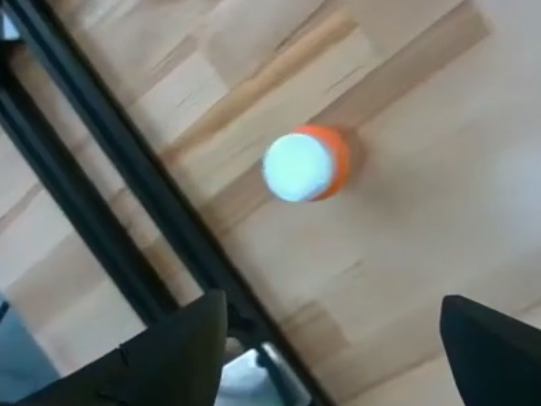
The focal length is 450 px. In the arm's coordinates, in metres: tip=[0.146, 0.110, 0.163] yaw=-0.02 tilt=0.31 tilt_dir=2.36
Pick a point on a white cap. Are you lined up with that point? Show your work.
White cap: pixel (304, 164)
Where the gripper would land: (373, 229)
Error right in the picture ≈ -0.021 m
Error up in the picture ≈ 0.037 m
Picture right, in the arm's axes = (cos(yaw), sin(yaw)) = (cos(-0.02), sin(-0.02)) = (1.000, -0.020)
Picture up, in the arm's axes = (-sin(yaw), cos(yaw)) = (0.020, 1.000)
Move = error right × picture right + error up × picture up = -0.021 × (1.000, -0.020) + 0.037 × (0.020, 1.000) = (-0.020, 0.037) m
Goal = tip + move = (0.146, 0.110) + (-0.020, 0.037) = (0.126, 0.147) m
Length of the move = √((-0.020)² + 0.037²) = 0.042 m
Lined up (within 0.02 m)? 0.042 ≥ 0.02, so no
